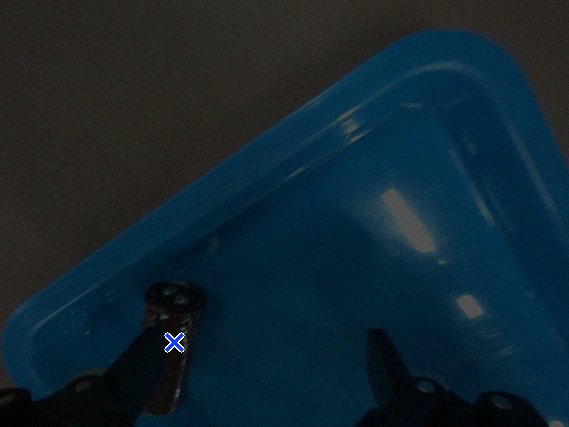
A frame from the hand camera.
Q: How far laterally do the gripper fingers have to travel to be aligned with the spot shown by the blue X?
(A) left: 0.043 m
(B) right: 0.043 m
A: A
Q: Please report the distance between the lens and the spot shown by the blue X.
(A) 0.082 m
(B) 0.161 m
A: B
